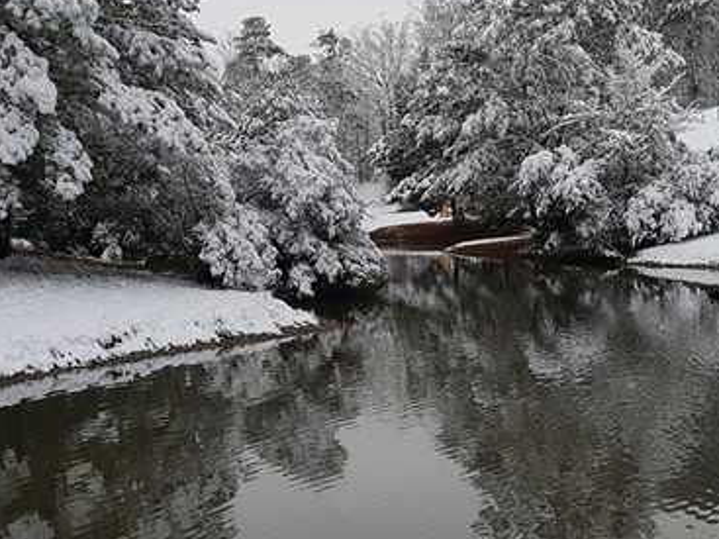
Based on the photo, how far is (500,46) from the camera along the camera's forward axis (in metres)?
38.5

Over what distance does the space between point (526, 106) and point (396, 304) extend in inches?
608

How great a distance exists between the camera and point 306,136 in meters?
25.5

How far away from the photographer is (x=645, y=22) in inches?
2548

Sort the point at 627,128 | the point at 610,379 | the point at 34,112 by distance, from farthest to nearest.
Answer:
1. the point at 627,128
2. the point at 34,112
3. the point at 610,379

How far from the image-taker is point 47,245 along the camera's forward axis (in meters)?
30.8

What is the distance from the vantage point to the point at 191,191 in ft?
69.9

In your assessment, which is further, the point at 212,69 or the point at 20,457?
the point at 212,69

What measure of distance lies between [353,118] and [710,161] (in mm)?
44873

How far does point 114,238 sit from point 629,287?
46.0ft

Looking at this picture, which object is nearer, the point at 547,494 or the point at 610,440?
the point at 547,494

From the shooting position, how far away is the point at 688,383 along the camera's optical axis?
46.5 feet

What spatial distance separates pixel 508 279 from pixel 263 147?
35.2 ft

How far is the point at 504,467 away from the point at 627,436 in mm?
1800

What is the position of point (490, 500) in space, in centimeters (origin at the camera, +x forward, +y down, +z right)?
(940, 211, 120)

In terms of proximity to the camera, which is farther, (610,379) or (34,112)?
(34,112)

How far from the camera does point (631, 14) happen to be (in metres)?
41.4

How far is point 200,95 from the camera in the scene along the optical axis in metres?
22.7

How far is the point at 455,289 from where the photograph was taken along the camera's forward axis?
97.3 feet

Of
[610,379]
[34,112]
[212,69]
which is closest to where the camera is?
[610,379]

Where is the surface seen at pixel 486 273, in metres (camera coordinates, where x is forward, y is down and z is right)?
(34.42, 0.08, 4.37)

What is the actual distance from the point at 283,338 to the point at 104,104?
18.9 feet

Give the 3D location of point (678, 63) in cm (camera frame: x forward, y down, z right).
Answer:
(3706, -776, 1196)
